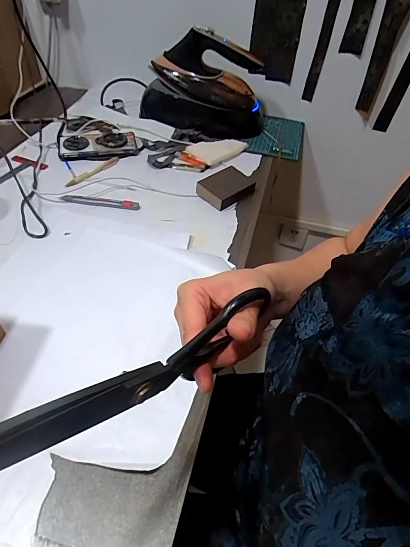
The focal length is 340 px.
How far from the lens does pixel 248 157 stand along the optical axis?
783 millimetres

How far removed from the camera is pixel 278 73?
34.25 inches

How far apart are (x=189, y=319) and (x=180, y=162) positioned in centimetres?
56.3

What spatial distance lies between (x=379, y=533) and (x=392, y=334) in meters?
0.092

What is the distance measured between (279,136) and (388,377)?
80.8 cm

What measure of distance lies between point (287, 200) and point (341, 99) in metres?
0.332

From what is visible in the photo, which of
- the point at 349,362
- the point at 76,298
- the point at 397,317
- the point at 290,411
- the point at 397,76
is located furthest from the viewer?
the point at 397,76

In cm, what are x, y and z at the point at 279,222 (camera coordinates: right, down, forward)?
(25.3, -17.5, 116.0)

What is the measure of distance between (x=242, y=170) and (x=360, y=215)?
1.638 ft

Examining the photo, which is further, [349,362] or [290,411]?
[290,411]

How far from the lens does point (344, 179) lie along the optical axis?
98.4 cm

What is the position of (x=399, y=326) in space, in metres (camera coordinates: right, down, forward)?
(0.101, 0.027, 0.176)

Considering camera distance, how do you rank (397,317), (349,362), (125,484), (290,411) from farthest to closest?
1. (125,484)
2. (290,411)
3. (349,362)
4. (397,317)

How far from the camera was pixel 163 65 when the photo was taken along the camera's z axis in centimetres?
79.6

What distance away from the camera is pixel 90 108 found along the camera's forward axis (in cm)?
87.7

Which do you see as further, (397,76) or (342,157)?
(342,157)

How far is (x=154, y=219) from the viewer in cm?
61.4

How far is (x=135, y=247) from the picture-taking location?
0.559 m

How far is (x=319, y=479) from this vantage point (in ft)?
0.664

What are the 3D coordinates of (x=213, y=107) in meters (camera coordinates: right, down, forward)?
(0.020, -0.399, 0.822)

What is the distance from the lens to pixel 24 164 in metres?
0.711

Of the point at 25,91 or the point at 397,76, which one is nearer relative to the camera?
the point at 397,76

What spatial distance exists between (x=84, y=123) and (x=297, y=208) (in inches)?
27.68
